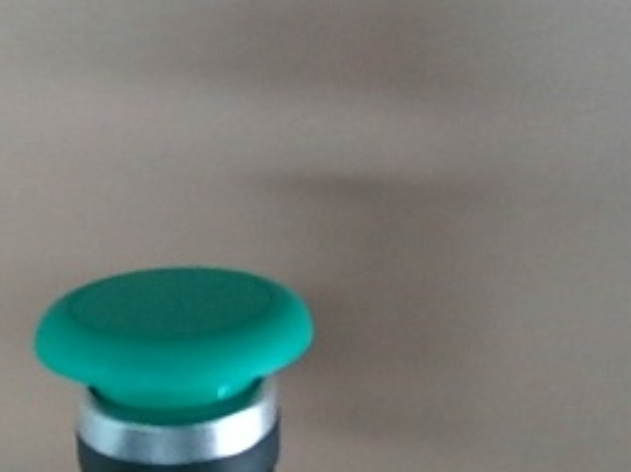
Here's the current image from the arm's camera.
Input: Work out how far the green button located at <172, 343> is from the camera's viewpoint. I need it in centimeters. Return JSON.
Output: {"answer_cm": 12.5}
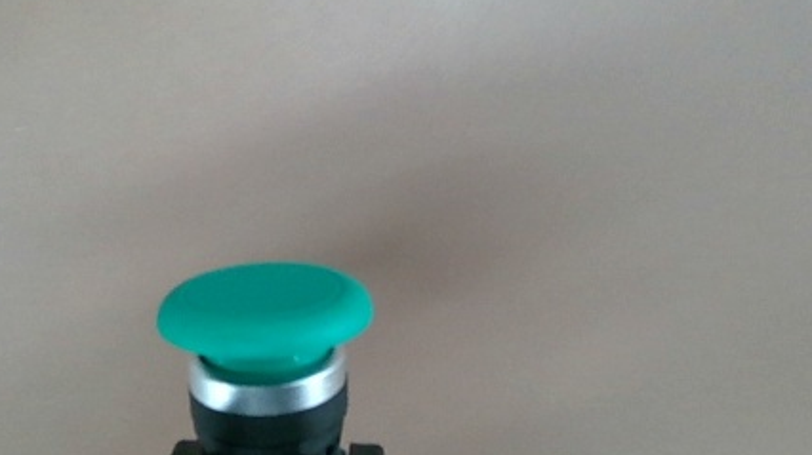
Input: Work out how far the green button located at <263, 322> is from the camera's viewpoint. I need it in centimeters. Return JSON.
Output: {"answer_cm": 12.6}
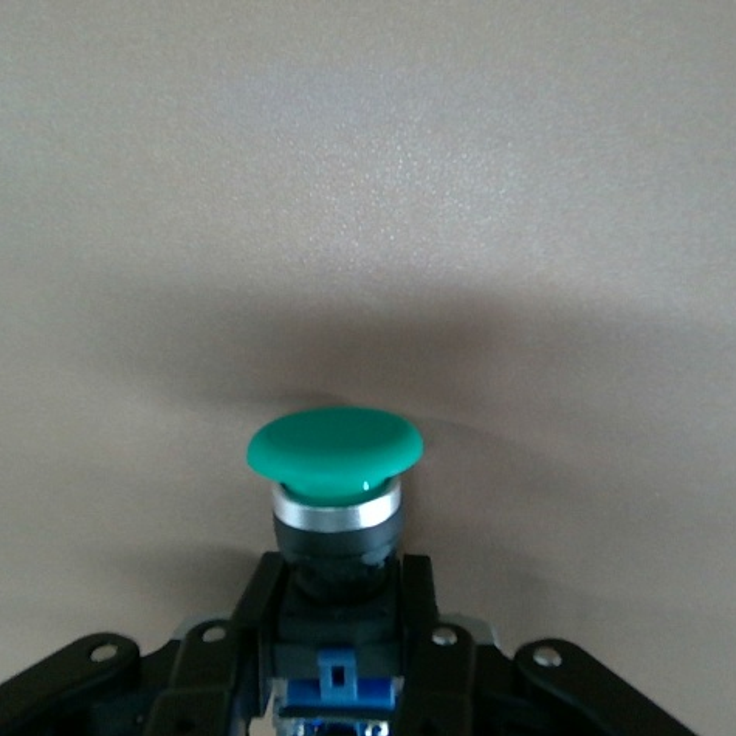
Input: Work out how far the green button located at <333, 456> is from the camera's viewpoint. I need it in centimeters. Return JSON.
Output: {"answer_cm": 12.4}
